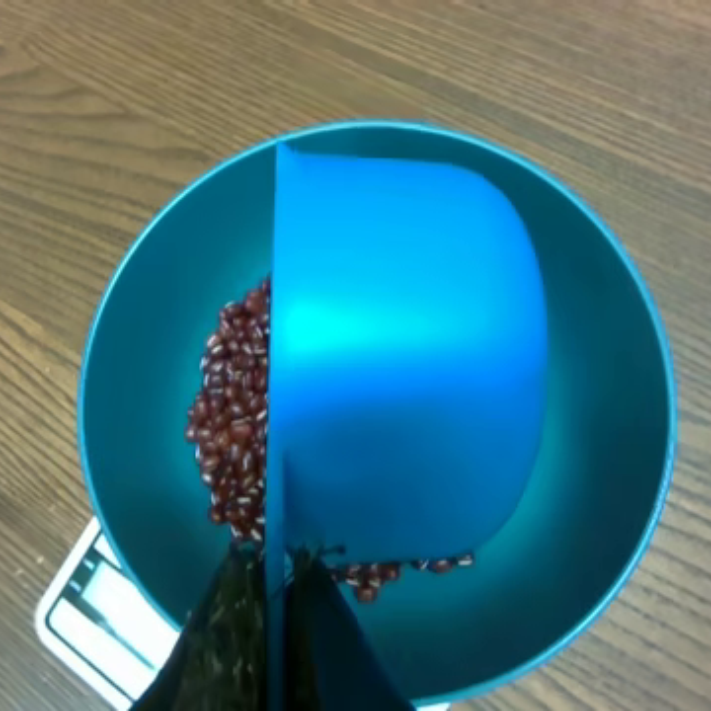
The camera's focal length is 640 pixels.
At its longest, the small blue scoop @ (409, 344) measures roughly 7.3 cm.
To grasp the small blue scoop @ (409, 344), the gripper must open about 4.5 cm.
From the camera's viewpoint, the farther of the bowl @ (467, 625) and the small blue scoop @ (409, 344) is the bowl.
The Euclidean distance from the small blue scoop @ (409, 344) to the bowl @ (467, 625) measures 13.2 cm.
